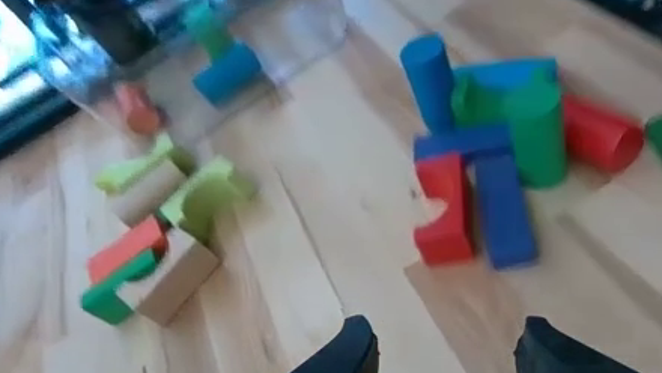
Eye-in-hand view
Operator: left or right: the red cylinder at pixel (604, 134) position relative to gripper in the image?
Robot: Right.
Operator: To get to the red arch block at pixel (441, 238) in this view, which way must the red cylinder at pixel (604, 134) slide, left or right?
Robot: Left.
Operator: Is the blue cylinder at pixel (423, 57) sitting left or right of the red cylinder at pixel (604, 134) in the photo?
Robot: Left.
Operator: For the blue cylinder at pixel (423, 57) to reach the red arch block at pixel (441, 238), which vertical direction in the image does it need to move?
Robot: Down.
